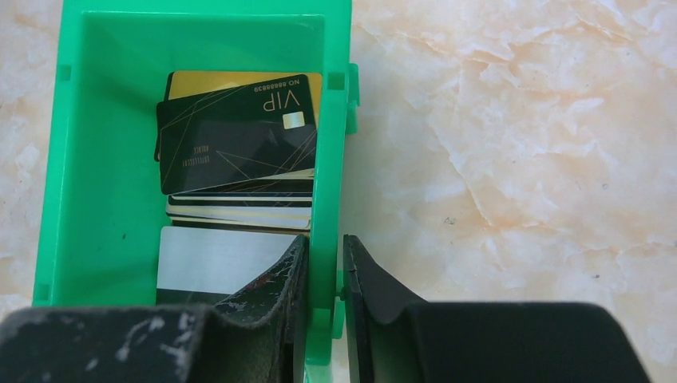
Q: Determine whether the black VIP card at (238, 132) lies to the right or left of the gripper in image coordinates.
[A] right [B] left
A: B
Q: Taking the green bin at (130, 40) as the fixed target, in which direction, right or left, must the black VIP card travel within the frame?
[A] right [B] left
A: B
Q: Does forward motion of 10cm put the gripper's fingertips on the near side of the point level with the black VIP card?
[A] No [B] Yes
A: A
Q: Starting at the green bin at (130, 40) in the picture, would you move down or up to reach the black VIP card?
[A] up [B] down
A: B
